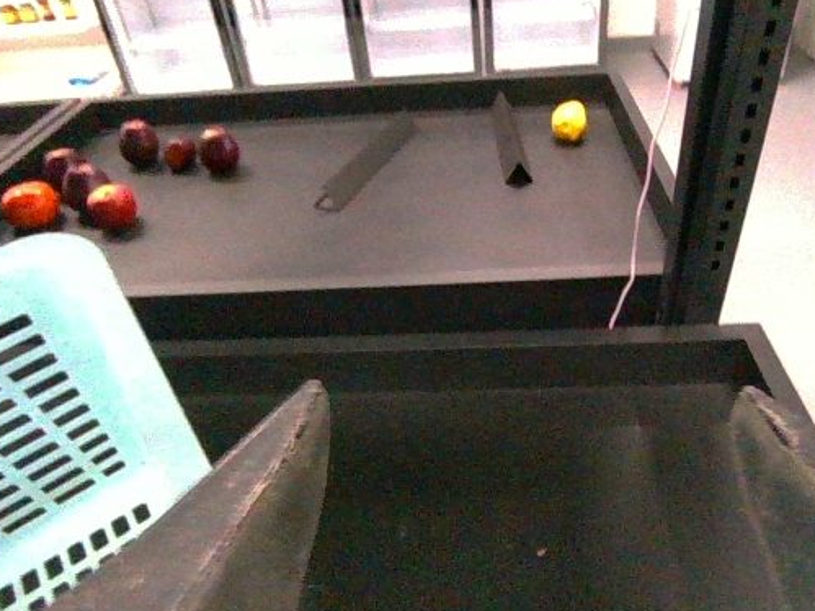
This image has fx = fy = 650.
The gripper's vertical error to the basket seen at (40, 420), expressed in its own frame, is 187 mm down.
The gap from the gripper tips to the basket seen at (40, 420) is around 366 mm.
